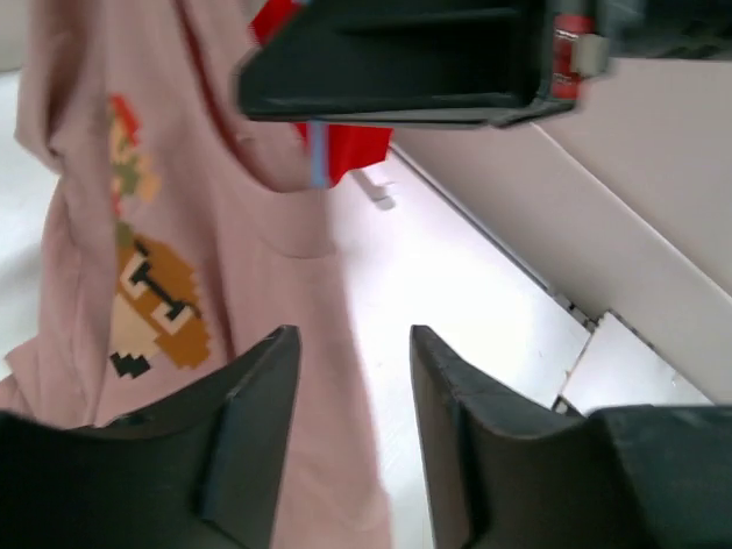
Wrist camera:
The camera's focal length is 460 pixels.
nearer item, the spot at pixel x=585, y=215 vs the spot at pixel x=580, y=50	The spot at pixel x=580, y=50
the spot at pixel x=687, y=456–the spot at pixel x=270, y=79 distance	4.9 in
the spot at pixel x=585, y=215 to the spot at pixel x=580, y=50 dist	21.8 in
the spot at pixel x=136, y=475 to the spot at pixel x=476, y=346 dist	20.4 in
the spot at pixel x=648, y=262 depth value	23.1 in
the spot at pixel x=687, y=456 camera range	1.2 in
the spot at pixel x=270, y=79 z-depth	5.0 in
